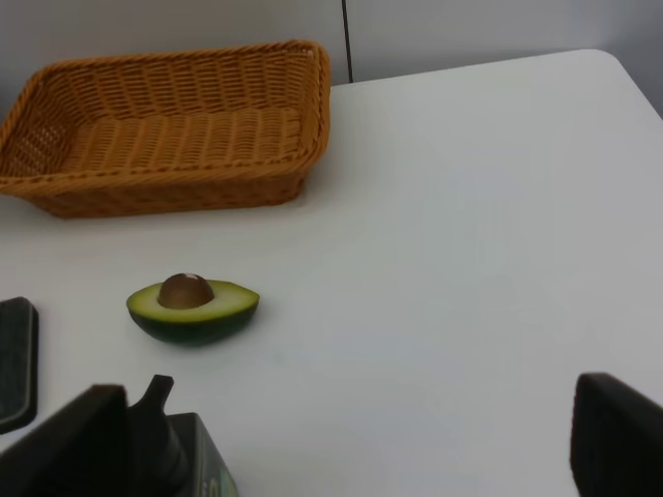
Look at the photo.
What depth does the camera see the point at (499, 410) at (inches)? Use a full sentence.

In this image, the depth of the point at (499, 410) is roughly 15.8 inches.

Where along the depth axis is the pump bottle at (176, 456), counting from the camera (inches)? Use a full sentence.

The scene depth at the pump bottle at (176, 456) is 11.0 inches.

Please tell me the depth of the tan basket at (166, 191) as seen from the camera. [inches] Use a full sentence.

The estimated depth of the tan basket at (166, 191) from the camera is 20.4 inches.

Depth reading at the point at (294, 448) (inches)? Use a full sentence.

The point at (294, 448) appears at a camera distance of 15.7 inches.

From the camera, how far is the point at (292, 63) (inches)? Use a full sentence.

Seen from the camera, the point at (292, 63) lies at a depth of 24.1 inches.

What's the distance from my viewpoint to the point at (202, 405) (inches)? Use a full sentence.

The distance from the camera to the point at (202, 405) is 16.8 inches.

How far into the scene is the point at (483, 389), counting from the camera (inches)? Use a full sentence.

Seen from the camera, the point at (483, 389) lies at a depth of 16.2 inches.

Camera-to-point at (368, 233) range (inches)? Use a full sentence.

The range from the camera to the point at (368, 233) is 20.5 inches.

